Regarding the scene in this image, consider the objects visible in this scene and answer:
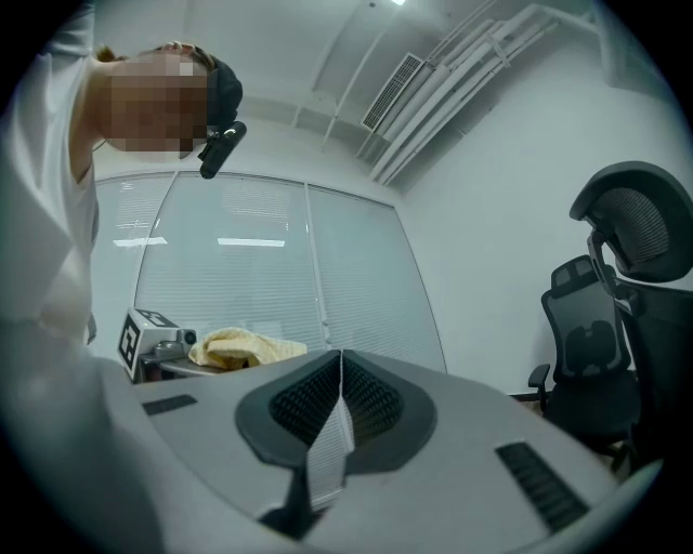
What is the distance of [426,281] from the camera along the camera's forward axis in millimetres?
1555

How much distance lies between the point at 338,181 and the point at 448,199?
1121 millimetres

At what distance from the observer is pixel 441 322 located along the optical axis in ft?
4.481

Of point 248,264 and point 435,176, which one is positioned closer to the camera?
point 248,264

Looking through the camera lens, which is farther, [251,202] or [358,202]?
[358,202]

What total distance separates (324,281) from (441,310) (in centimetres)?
112.3

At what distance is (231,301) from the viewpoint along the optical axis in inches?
29.10

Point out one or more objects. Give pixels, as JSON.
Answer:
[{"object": "garment", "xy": [244, 347]}]

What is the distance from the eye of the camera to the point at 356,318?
103.0cm

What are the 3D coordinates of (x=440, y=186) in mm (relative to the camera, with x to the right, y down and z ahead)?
(985, -919, 1485)

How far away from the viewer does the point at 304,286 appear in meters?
0.959

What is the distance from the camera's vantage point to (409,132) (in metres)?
1.242

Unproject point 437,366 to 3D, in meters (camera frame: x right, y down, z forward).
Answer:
(0.773, 0.796, 1.183)

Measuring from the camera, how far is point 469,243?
1.251 metres

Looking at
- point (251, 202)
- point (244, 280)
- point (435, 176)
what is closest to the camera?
point (244, 280)

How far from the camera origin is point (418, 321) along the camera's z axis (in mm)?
1262

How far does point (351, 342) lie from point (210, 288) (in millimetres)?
848

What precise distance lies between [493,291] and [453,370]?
789 mm
